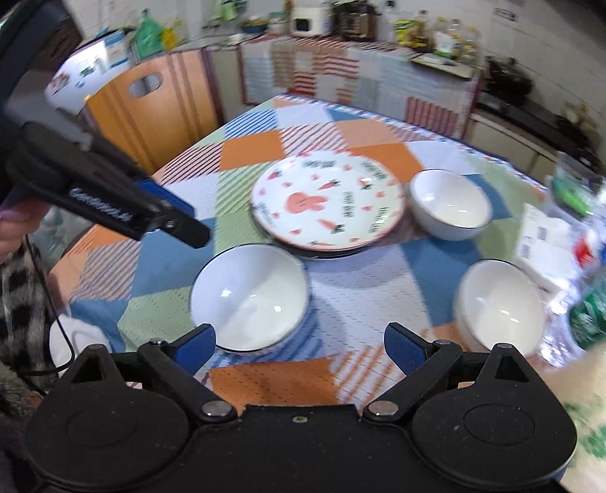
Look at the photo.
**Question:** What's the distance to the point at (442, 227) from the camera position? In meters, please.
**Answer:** Depth: 0.310 meters.

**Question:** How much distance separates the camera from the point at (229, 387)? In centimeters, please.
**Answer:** Somewhere near 26.4 centimeters.

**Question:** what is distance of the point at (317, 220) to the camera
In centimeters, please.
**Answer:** 36.1 centimeters from the camera.

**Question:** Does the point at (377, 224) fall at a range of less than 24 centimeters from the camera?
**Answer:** no

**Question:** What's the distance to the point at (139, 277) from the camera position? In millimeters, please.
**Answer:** Its depth is about 355 millimeters.

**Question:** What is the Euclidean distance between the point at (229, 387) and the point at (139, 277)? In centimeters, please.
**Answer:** About 20.9 centimeters.

